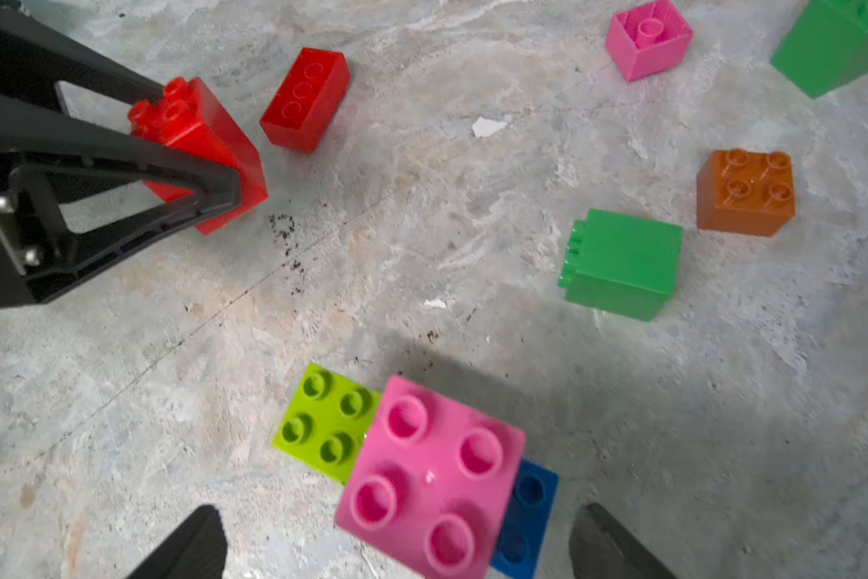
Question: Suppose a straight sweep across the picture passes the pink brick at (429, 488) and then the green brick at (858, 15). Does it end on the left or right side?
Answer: right

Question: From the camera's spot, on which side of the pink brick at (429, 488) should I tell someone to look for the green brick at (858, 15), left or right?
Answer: right

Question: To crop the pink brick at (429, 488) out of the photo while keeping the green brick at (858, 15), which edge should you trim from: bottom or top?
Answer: bottom

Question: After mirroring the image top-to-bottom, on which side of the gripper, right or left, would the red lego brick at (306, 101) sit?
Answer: left

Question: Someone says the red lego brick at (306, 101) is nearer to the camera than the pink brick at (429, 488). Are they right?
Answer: no

